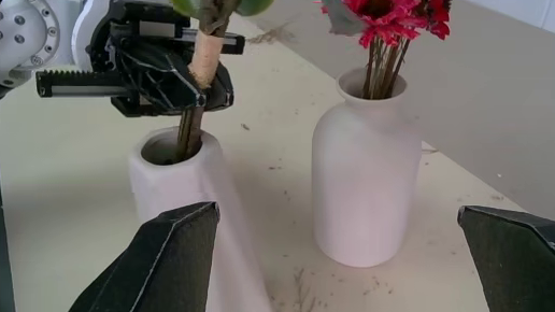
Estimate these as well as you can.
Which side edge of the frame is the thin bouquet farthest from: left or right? Left
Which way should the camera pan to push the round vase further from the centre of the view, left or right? Left
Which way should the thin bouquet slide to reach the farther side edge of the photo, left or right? Left
